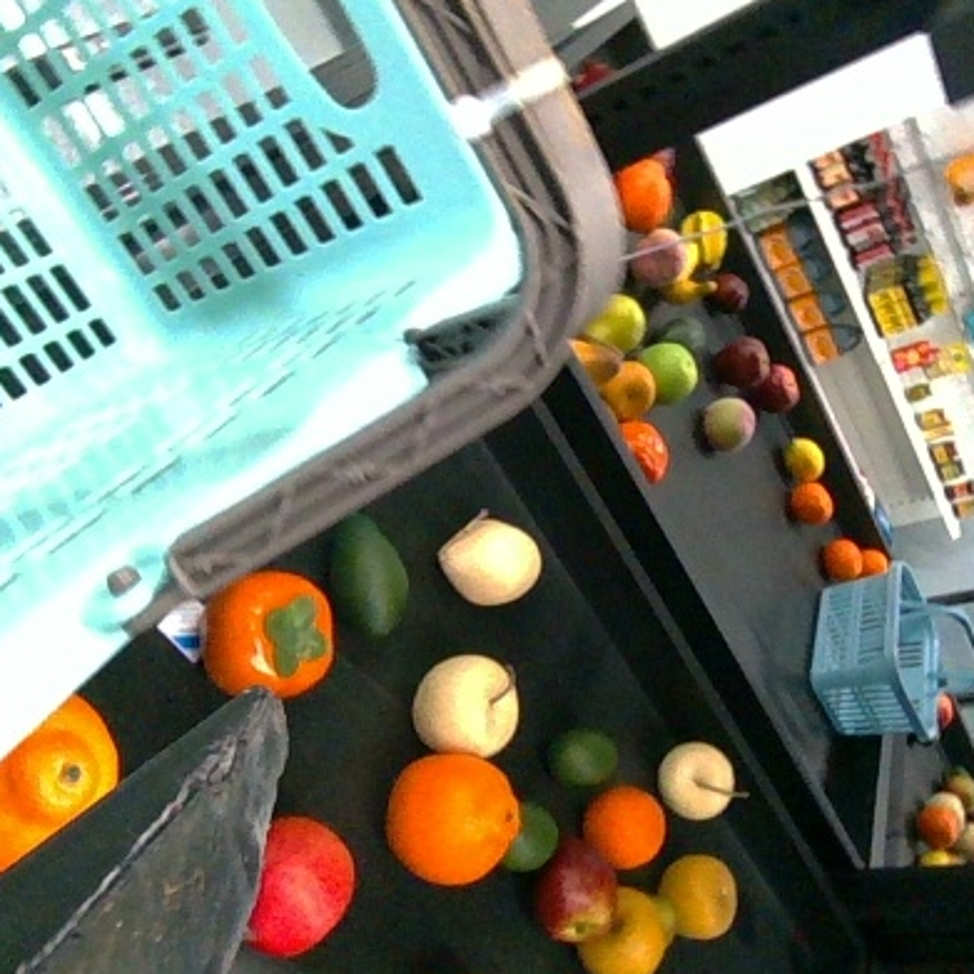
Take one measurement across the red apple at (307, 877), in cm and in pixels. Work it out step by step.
Actual size ≈ 7.8 cm
Edges: (290, 956), (319, 822)
Apparent size = √((319 − 290)² + (956 − 822)²) = 137 px
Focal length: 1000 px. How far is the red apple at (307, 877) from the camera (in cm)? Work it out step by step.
Distance = focal length × actual size / apparent size = 1000 × 7.8 / 137 = 56.9 cm
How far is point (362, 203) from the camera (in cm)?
42.4
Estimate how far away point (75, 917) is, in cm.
6.7
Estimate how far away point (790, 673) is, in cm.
159.6
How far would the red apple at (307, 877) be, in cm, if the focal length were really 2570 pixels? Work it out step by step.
Distance = focal length × actual size / apparent size = 2570 × 7.8 / 137 = 146.3 cm
